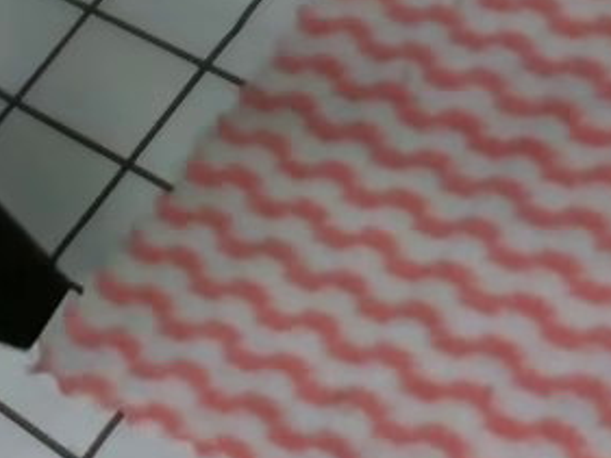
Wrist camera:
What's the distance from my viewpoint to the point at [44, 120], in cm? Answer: 40.4 centimetres
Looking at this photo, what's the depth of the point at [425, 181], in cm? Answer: 36.9 centimetres
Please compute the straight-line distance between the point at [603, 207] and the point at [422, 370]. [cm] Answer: 6.3 centimetres
